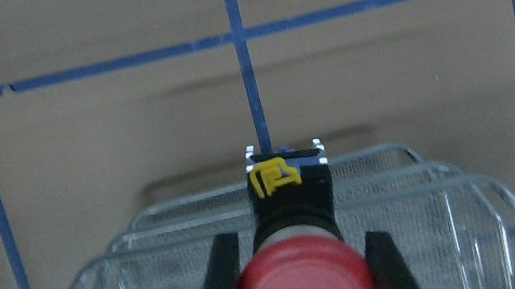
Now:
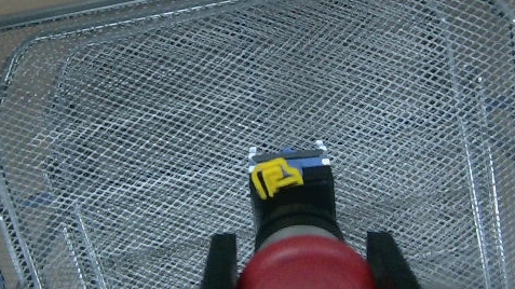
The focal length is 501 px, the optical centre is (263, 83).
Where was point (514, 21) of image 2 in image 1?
[499, 221]
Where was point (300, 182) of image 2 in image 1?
moved
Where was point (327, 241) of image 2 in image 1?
on the gripper
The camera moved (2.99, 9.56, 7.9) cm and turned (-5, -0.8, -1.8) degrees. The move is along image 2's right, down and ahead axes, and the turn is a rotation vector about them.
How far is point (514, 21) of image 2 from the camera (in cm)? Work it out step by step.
Match in image 1: (499, 221)
Lens distortion: small
Without the rotation = (499, 221) rotated by (5, 0.8, 1.8) degrees = (499, 183)
Disparity in y = 183 - 21 = 162 px
Pixels from centre = 183 - 83 = 100 px
Depth = (focal length × move down - pixels from centre × move ahead) / disparity = (501 × 9.56 - 100 × 7.9) / 162 = (4789.56 - 790) / 162 = 3999.56 / 162 = 24.7 cm
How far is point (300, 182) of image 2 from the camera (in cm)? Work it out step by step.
Match in image 1: it moved, so can't triangulate
Depth ≈ 17.3 cm
